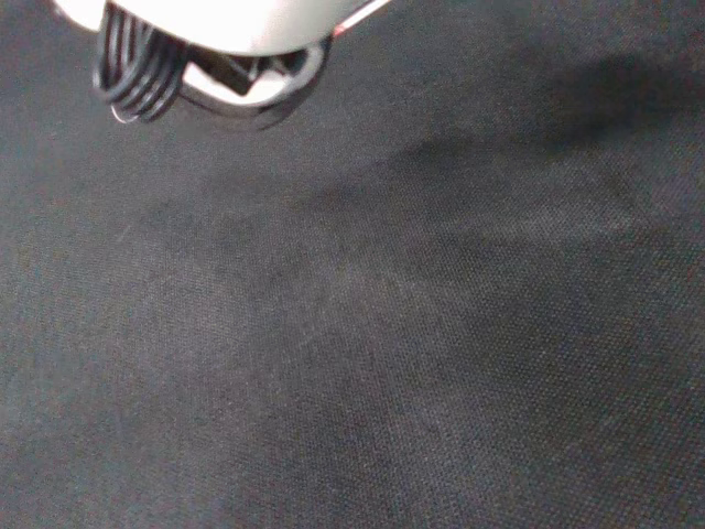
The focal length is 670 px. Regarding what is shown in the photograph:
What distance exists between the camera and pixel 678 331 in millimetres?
117

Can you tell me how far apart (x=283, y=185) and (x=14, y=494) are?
97 mm

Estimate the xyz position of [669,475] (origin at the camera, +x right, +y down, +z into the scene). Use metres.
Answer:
(0.048, 0.032, 0.104)

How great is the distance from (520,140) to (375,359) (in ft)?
0.205

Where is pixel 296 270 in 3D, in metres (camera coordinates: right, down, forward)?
(-0.014, 0.001, 0.160)

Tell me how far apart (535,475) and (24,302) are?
0.496 ft

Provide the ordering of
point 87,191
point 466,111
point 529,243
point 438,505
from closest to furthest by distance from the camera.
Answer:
point 438,505 < point 529,243 < point 466,111 < point 87,191

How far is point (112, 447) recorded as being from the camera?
0.150 m

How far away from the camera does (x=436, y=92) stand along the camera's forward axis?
179 millimetres

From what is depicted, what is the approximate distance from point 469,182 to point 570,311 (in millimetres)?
43

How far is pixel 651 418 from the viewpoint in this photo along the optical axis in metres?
0.110

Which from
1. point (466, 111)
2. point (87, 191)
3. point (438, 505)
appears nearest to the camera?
point (438, 505)

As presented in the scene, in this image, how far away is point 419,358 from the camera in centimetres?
13.3

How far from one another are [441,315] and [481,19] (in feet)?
0.314

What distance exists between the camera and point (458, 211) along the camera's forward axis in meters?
0.152

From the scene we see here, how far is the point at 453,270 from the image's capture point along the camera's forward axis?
0.468 feet

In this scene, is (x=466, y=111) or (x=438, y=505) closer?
(x=438, y=505)

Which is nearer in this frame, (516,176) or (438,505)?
(438,505)

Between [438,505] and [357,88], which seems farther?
[357,88]

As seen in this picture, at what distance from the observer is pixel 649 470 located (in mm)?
106

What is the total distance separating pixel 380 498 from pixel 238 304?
0.062 metres

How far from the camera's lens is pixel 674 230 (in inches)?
5.04

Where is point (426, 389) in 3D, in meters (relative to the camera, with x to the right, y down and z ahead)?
(0.014, 0.024, 0.128)
